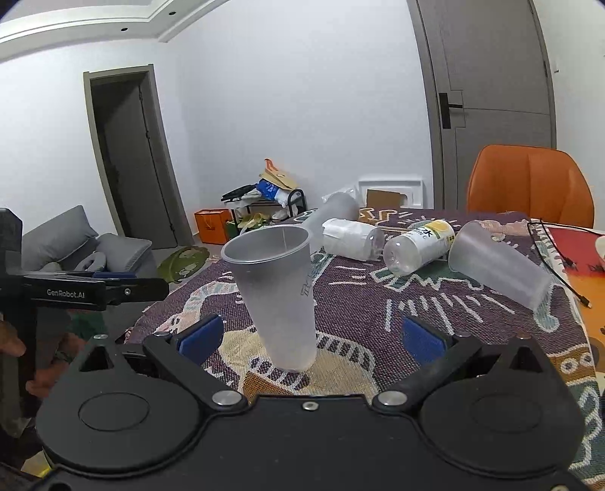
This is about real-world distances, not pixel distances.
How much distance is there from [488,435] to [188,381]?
0.07 metres

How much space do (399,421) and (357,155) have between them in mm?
1926

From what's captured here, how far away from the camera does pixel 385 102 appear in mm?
1557

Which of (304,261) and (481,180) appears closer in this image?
(304,261)

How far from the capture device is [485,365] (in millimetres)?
72

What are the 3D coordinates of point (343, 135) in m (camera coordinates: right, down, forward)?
(0.237, -0.786, 1.796)

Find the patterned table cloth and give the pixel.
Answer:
[435, 321]

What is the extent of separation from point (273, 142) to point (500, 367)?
7.229ft

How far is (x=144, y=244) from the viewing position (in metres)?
1.47

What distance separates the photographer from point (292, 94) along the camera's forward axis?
1808 mm

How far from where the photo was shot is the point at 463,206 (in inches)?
62.74

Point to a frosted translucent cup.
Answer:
(278, 298)

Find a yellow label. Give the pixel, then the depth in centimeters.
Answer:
(420, 246), 39.0 centimeters

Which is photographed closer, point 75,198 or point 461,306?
point 461,306

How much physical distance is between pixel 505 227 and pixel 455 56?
137.1 centimetres

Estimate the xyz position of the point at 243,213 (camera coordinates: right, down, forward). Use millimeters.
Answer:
(-565, -314, 2364)

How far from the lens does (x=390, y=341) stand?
30.0 centimetres

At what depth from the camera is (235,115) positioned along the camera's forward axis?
208.1cm

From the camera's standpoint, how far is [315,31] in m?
1.50

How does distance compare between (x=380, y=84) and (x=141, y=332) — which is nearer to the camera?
(x=141, y=332)
